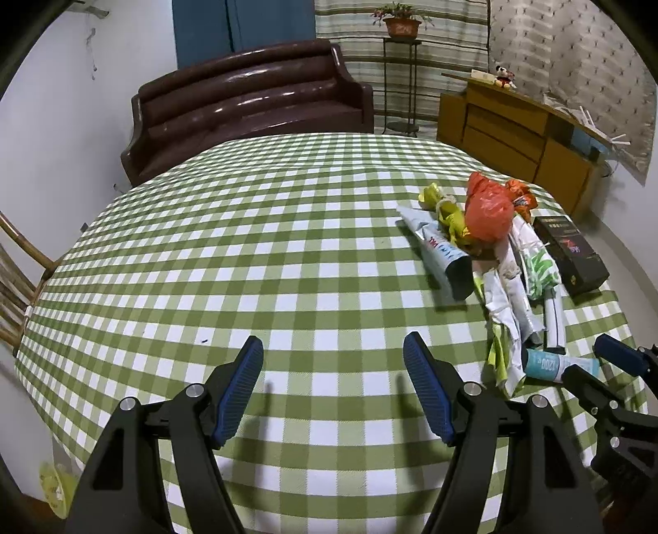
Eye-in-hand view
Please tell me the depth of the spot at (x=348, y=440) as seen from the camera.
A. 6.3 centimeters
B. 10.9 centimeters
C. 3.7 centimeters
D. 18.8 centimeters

B

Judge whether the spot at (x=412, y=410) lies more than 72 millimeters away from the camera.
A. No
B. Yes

B

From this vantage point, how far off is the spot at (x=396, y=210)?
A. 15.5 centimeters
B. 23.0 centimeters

B

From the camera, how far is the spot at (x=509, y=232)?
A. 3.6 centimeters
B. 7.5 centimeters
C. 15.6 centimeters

C

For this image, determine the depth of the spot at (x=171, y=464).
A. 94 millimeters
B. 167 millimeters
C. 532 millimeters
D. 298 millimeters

A

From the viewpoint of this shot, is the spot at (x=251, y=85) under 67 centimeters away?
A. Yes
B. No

B

